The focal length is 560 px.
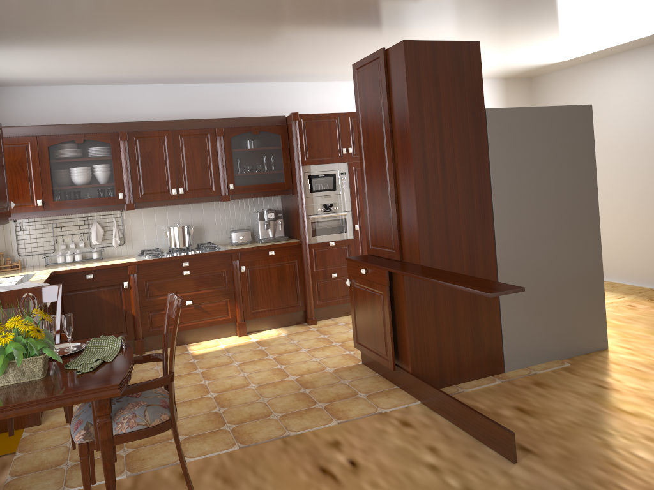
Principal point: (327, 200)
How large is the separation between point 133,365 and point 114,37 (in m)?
2.49

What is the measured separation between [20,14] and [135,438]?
95.7 inches

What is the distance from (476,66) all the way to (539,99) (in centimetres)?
383

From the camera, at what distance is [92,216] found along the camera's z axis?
17.3 feet

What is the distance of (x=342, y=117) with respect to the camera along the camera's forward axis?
559 centimetres

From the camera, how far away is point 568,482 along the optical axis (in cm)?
243

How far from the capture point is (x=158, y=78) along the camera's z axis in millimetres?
5261

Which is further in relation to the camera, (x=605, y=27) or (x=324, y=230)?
(x=324, y=230)

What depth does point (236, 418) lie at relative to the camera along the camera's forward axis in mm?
3359

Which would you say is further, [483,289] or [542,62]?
[542,62]

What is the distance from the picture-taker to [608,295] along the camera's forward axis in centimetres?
564

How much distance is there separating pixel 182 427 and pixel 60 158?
2.66m

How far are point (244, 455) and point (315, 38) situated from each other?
2891 mm

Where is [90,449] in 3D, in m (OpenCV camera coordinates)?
(-0.85, 0.90, 2.03)

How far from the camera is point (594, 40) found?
17.0ft

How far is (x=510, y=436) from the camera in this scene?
2609mm

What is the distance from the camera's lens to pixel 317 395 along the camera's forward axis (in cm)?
361

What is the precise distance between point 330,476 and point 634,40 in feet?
15.9

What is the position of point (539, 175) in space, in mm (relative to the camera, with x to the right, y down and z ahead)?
(1444, -168, 3839)

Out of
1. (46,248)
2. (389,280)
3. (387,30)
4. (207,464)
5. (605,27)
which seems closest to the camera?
(207,464)

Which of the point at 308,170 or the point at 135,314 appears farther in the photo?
the point at 308,170

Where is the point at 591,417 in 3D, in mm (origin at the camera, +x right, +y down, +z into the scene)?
(1409, 1163, 3012)

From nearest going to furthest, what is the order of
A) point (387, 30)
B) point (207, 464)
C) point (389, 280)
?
point (207, 464) → point (389, 280) → point (387, 30)
